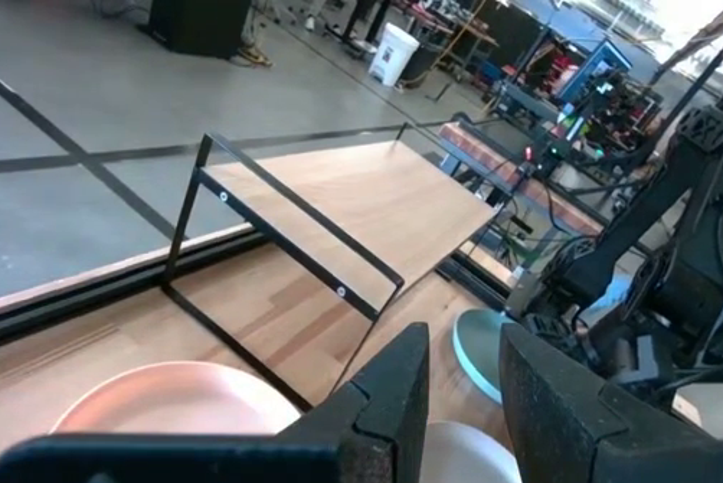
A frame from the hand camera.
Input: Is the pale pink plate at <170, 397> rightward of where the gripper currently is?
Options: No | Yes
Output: No
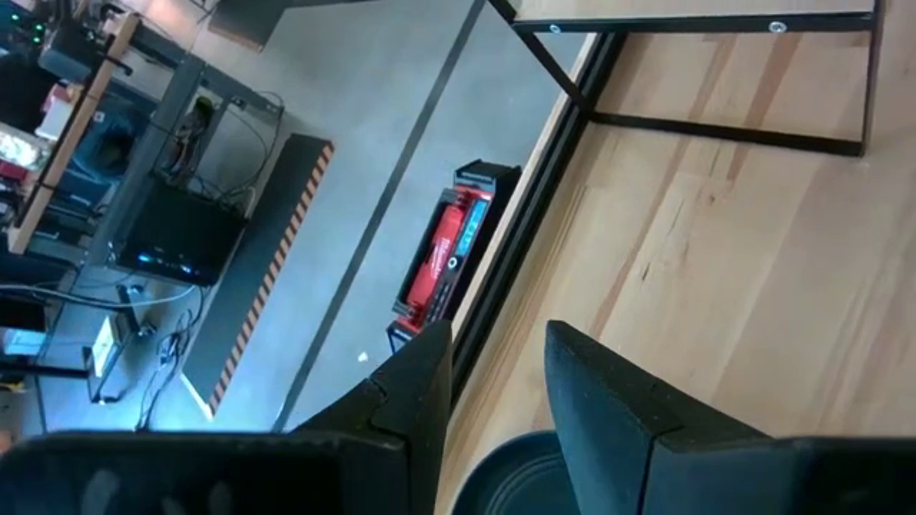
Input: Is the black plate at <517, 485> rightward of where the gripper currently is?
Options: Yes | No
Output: Yes
